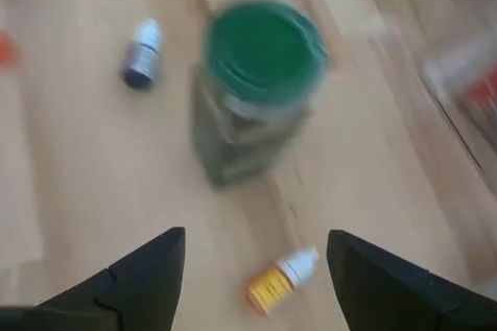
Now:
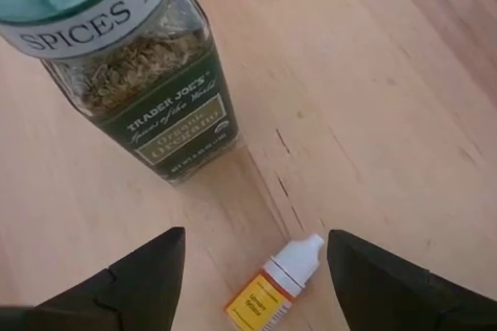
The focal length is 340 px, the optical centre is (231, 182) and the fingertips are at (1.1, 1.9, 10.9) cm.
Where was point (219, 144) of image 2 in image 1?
[259, 171]
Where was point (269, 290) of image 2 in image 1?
[281, 280]
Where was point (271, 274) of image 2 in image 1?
[282, 268]
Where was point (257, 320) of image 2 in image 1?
[271, 299]
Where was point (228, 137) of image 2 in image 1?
[268, 168]
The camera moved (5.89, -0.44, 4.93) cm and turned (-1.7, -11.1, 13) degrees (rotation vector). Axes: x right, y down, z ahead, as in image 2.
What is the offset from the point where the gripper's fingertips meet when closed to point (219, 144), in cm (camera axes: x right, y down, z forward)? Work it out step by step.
In image 1: (259, 171)
Lens distortion: small
Without the rotation = (259, 171) rotated by (1.7, 11.1, -13) degrees = (322, 147)
Parallax in x = 322 - 219 = 103 px
Pixels from centre = 322 - 231 = 91 px
Depth = (focal length × move right - pixels from centre × move ahead) / parallax = (340 × 5.89 - 91 × 4.93) / 103 = (2002.6 - 448.63) / 103 = 1553.97 / 103 = 15.1 cm
Right of the camera = (x - centre x) × depth / focal length = (219 - 231) × 15.1 / 340 = -0.5 cm
Down from the camera = (y - centre y) × depth / focal length = (144 - 182) × 15.1 / 340 = -1.7 cm
Offset = (right, down, depth) - fingertips = (-0.5, -1.7, 15.1) - (1.1, 1.9, 10.9) = (-1.6, -3.6, 4.2) cm
Between the fingers? no
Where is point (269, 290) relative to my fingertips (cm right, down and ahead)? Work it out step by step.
In image 1: (281, 280)
Lens distortion: small
Without the rotation = (281, 280) rotated by (1.7, 11.1, -13) degrees = (371, 252)
Parallax in x = 371 - 269 = 102 px
Pixels from centre = 371 - 231 = 140 px
Depth = (focal length × move right - pixels from centre × move ahead) / parallax = (340 × 5.89 - 140 × 4.93) / 102 = (2002.6 - 690.2) / 102 = 1312.4 / 102 = 12.9 cm
Right of the camera = (x - centre x) × depth / focal length = (269 - 231) × 12.9 / 340 = 1.4 cm
Down from the camera = (y - centre y) × depth / focal length = (290 - 182) × 12.9 / 340 = 4.1 cm
Offset = (right, down, depth) - fingertips = (1.4, 4.1, 12.9) - (1.1, 1.9, 10.9) = (0.3, 2.2, 2.0) cm
Between the fingers? no
